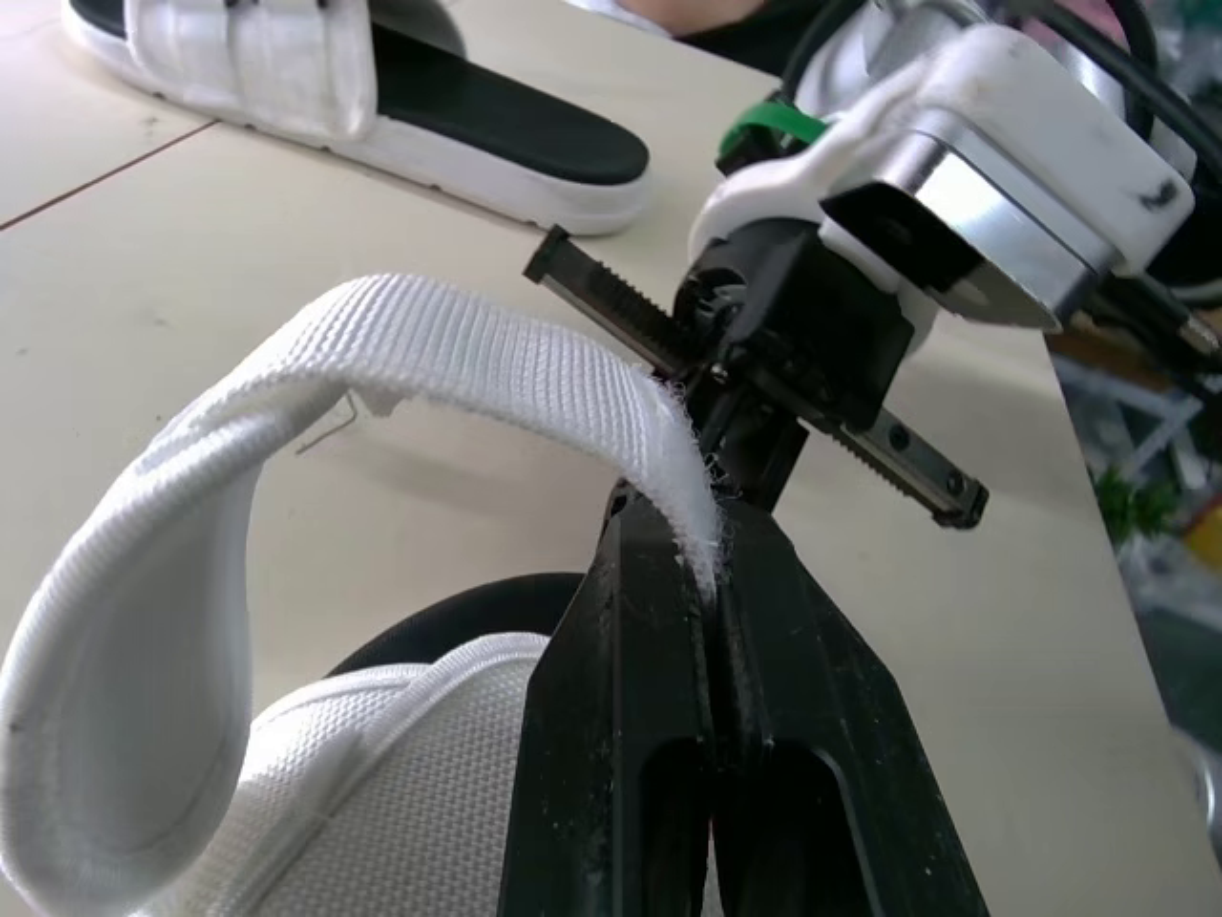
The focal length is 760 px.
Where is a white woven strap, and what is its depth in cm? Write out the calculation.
Pixel: (277, 65)
Endpoints: (144, 70), (373, 70)
Span in pixels = 373 - 144 = 229 px
Physical span ≈ 9.5 cm
Distance = focal length * physical span / span in pixels = 760 * 9.5 / 229 = 31.5 cm
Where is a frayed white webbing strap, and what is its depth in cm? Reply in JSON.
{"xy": [155, 765], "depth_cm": 7.9}
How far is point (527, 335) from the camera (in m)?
0.072
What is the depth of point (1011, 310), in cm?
13.0
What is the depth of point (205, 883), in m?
0.091
